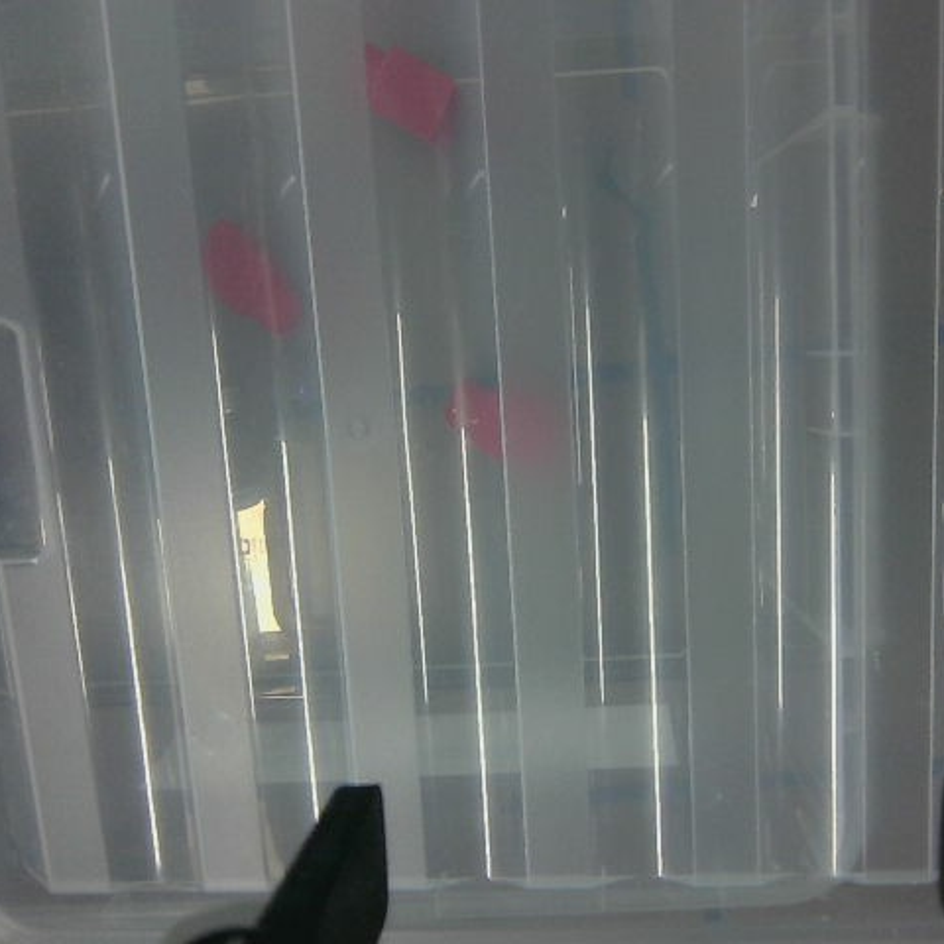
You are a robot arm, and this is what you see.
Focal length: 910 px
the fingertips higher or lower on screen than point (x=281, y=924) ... higher
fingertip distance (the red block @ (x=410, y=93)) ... 24.2 centimetres
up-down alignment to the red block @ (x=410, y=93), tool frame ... up: 17.0 centimetres
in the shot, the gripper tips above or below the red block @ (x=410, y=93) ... below
